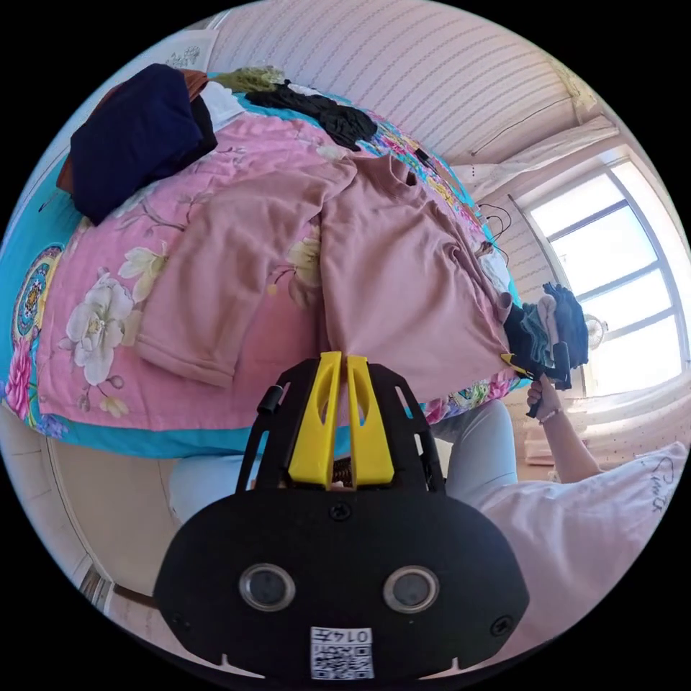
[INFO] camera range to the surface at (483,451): 0.441 meters
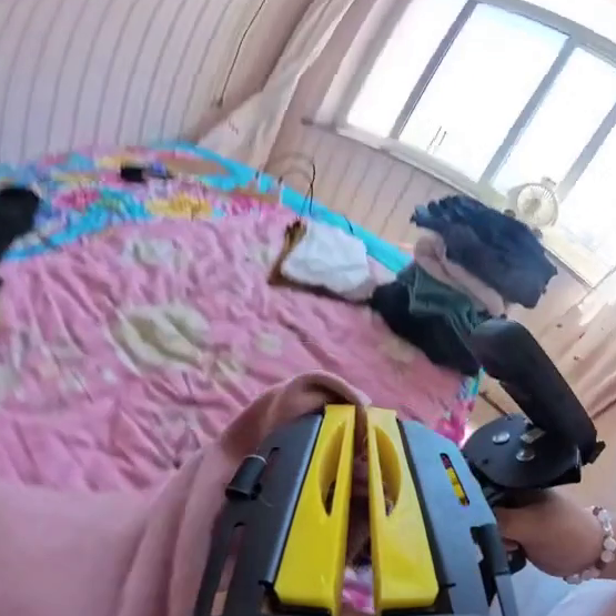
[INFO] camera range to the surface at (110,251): 0.652 meters
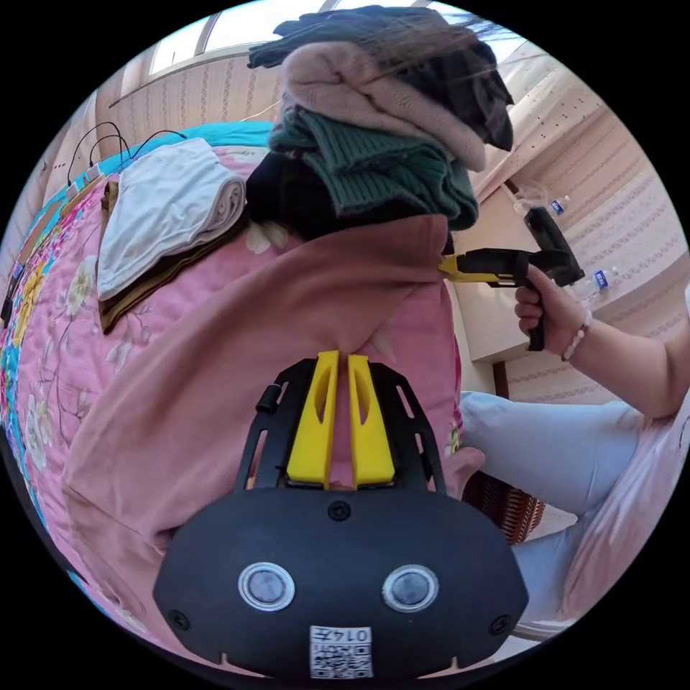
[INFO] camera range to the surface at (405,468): 0.063 meters
